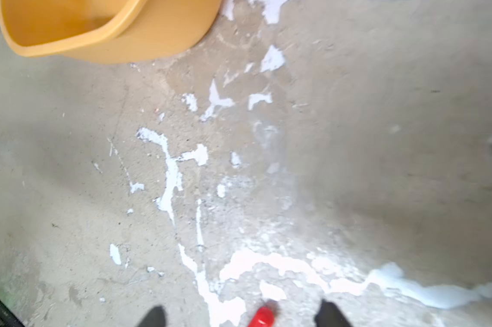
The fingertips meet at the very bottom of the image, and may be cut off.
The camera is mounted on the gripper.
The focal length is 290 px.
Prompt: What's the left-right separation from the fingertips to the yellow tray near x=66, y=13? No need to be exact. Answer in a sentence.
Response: The TCP must translate sideways to align with the yellow tray near x=66, y=13, by 14 centimeters to the left.

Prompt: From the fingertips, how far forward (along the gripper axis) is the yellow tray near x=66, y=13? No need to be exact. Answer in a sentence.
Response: The along-axis distance from the fingertips to the yellow tray near x=66, y=13 works out to 19 centimeters.

